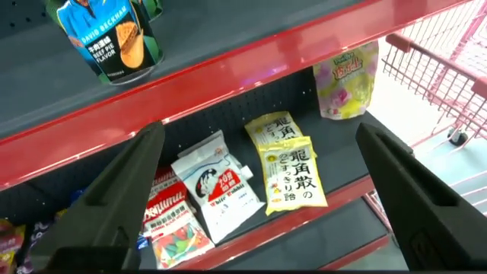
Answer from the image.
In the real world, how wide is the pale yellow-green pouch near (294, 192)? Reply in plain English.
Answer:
In reality, the pale yellow-green pouch near (294, 192) is 122 mm wide.
